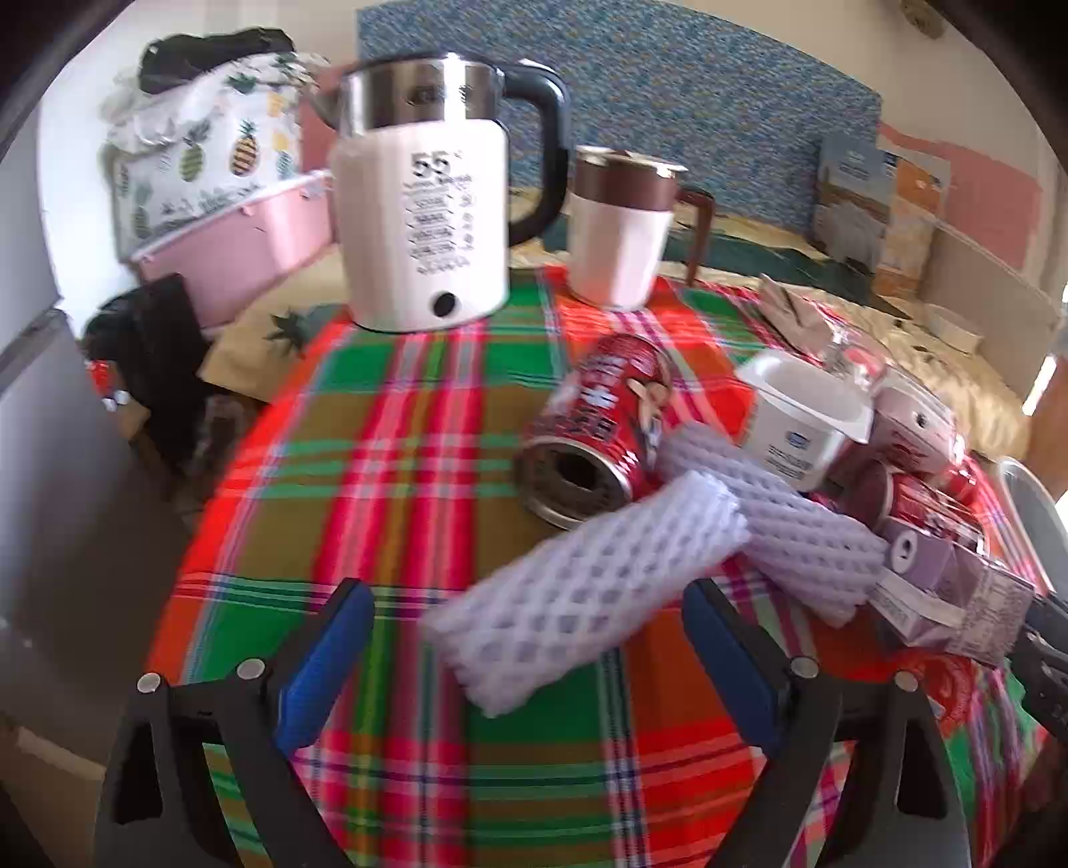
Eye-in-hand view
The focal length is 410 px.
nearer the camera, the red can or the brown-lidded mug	The red can
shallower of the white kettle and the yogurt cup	The yogurt cup
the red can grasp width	46 mm
